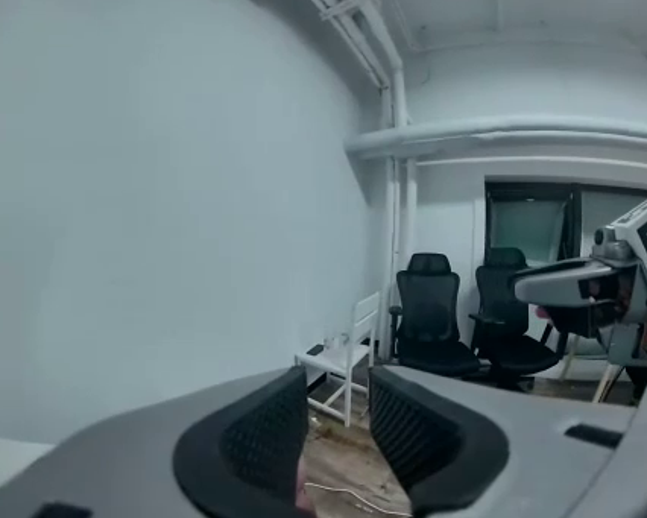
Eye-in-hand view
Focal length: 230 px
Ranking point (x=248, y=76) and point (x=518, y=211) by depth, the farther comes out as point (x=518, y=211).
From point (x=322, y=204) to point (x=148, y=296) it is 1.28 m.
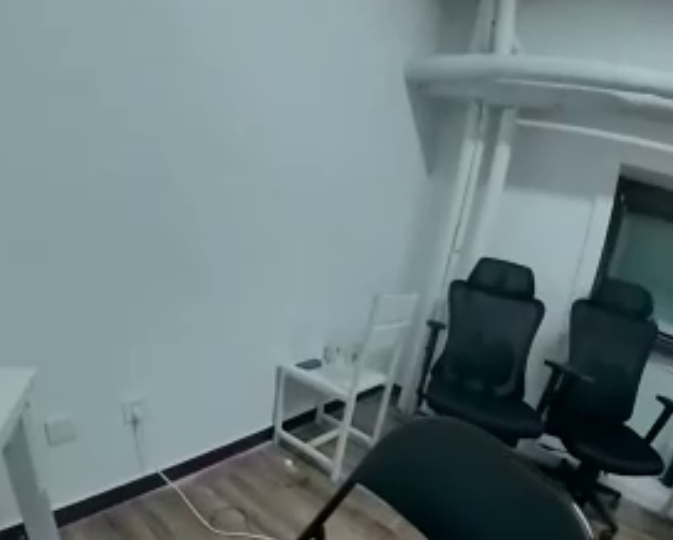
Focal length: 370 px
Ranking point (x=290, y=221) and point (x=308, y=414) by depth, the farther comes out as point (x=308, y=414).
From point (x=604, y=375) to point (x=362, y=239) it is 1.51 m.
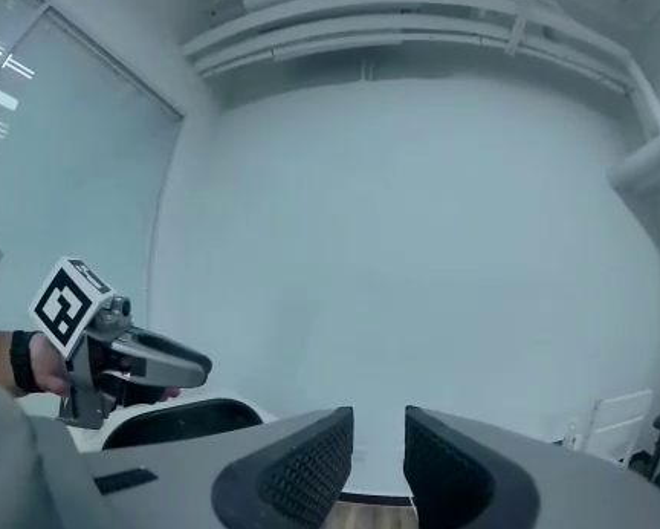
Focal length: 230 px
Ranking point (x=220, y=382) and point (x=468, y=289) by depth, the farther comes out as point (x=220, y=382).
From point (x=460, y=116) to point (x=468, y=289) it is 1.06 m.
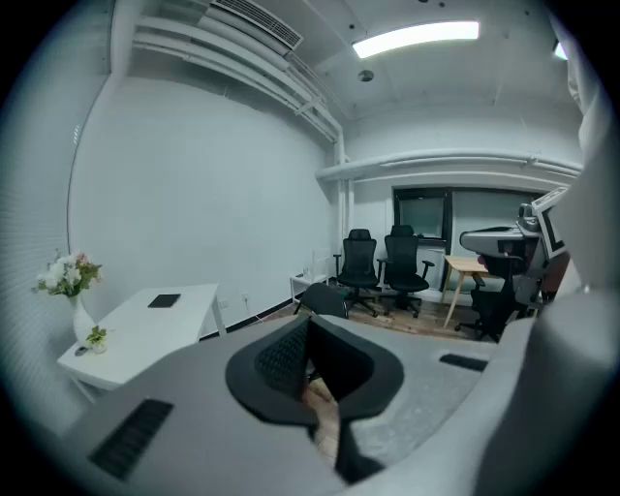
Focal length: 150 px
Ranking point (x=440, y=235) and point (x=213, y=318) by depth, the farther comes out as point (x=440, y=235).
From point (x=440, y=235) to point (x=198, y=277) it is 3.51 m.
